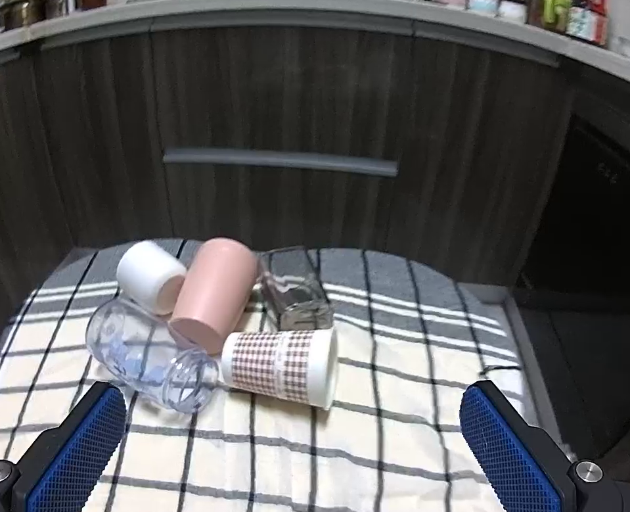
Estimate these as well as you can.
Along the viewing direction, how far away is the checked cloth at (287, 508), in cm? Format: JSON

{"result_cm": 27}

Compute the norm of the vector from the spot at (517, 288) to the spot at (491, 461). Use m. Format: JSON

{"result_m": 1.11}

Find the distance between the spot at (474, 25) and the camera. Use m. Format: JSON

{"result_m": 0.71}

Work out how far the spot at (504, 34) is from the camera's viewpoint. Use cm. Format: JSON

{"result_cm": 71}

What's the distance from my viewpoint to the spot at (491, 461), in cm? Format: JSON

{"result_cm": 9}

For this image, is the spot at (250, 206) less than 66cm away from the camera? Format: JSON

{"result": false}

